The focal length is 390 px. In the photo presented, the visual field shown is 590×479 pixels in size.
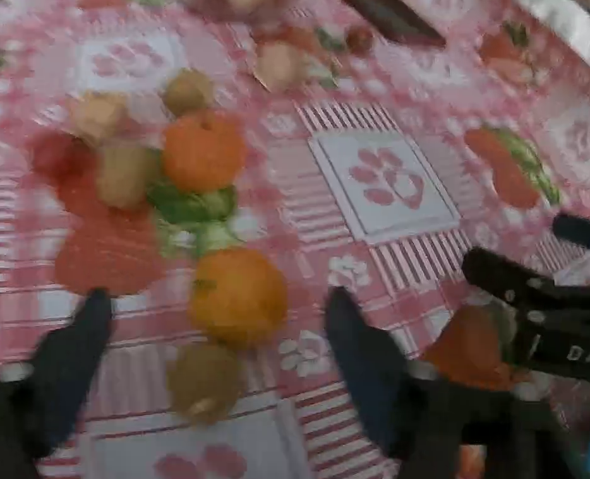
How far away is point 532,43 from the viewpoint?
319 millimetres

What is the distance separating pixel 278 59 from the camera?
210 millimetres

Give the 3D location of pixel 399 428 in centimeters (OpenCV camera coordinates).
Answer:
(2.3, 3.9, 7.1)

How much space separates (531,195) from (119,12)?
336 millimetres

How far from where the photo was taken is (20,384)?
6.1 centimetres

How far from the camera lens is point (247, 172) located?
0.183 m

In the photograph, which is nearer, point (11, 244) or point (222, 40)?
point (11, 244)

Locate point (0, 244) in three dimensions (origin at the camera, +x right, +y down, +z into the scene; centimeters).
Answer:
(-12.1, 0.5, 12.8)

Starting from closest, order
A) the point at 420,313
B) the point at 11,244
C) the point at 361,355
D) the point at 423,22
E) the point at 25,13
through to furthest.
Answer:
the point at 361,355 < the point at 11,244 < the point at 420,313 < the point at 25,13 < the point at 423,22

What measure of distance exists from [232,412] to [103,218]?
9.5cm

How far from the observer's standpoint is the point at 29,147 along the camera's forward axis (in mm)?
157

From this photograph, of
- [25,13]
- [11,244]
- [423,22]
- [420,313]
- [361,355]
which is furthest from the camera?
[423,22]

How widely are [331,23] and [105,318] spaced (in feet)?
0.994

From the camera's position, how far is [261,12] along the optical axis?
257 millimetres

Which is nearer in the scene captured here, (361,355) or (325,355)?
(361,355)

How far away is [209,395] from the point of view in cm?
11.2

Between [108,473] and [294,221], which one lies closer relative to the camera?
[108,473]

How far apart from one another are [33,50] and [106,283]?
0.617 ft

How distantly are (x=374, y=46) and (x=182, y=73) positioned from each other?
0.188 m

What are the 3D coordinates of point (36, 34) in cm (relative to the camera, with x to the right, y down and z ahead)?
(-18.2, -14.8, 20.6)

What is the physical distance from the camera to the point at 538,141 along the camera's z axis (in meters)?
0.285

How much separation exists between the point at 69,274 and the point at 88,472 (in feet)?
0.252

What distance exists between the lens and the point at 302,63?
0.220 metres
